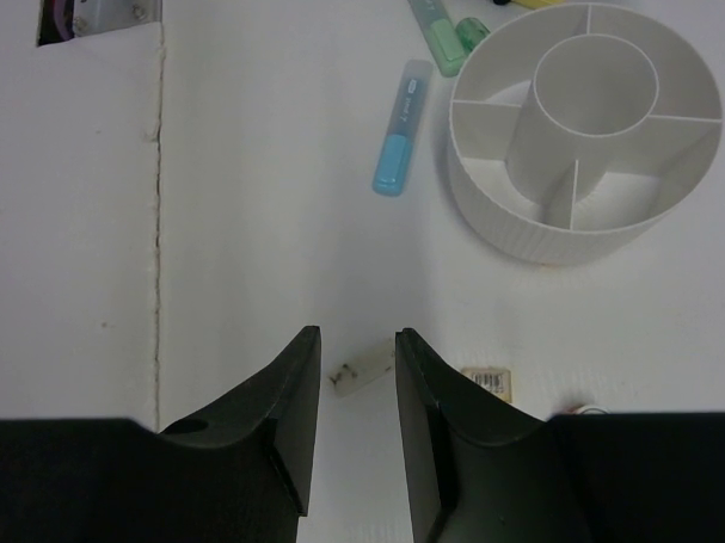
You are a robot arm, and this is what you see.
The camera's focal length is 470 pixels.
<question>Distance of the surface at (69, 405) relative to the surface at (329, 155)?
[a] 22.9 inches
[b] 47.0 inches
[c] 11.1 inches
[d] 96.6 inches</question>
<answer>c</answer>
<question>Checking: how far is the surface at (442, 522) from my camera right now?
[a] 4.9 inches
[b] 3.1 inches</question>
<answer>b</answer>
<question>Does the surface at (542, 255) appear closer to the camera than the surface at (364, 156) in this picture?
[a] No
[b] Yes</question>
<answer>b</answer>
